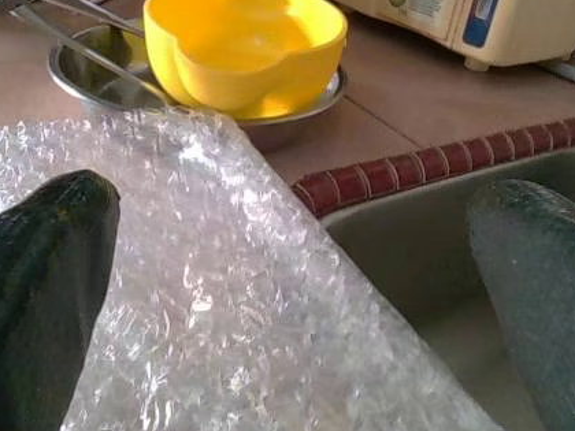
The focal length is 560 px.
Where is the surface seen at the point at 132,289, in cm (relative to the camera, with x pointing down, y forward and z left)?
(2.1, 15.6, 4.5)

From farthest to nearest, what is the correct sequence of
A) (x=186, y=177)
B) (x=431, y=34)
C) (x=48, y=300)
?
1. (x=431, y=34)
2. (x=186, y=177)
3. (x=48, y=300)

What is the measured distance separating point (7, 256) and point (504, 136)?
0.33 m

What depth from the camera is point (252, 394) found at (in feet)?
0.43

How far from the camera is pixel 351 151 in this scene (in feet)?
0.98

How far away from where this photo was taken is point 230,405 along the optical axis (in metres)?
0.13

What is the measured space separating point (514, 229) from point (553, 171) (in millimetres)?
309

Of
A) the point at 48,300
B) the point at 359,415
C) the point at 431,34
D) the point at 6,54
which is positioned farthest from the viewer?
the point at 431,34

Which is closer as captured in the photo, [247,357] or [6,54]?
[247,357]

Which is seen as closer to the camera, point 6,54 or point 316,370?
point 316,370

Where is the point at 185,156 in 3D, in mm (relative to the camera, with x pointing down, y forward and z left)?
(-23, 206, 40)

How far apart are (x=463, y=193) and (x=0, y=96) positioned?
27.4 cm

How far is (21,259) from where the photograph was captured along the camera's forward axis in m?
0.07

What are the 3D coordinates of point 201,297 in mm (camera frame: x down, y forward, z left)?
(23, 156, 25)

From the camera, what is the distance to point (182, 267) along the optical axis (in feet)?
0.54

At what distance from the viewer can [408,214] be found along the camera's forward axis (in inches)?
11.88

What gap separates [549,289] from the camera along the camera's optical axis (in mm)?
80

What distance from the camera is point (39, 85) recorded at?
31.1 centimetres

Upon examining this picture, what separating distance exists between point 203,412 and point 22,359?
73 millimetres

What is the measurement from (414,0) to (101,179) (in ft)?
1.24

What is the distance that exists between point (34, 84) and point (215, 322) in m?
0.24

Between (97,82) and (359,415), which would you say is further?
(97,82)

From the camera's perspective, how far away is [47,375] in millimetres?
68
